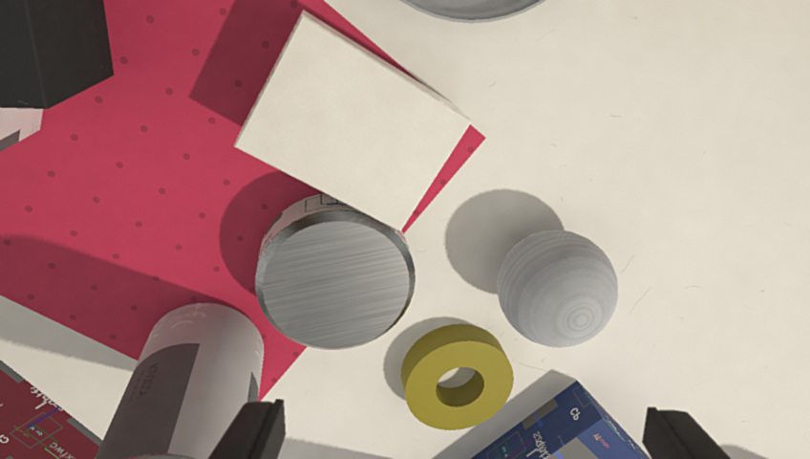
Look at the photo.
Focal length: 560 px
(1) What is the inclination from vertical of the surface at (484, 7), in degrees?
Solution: 50°
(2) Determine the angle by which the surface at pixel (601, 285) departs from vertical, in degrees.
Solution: 53°
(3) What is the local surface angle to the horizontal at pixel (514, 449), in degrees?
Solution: 90°
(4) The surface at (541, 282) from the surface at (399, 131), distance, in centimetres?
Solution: 11 cm
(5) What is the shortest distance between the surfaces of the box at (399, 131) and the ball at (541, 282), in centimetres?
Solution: 7 cm
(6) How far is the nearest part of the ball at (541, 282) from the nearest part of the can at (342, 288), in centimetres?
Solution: 5 cm
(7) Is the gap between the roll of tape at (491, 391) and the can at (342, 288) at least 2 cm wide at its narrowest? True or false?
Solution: true
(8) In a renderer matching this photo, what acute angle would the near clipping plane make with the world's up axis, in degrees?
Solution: 64°
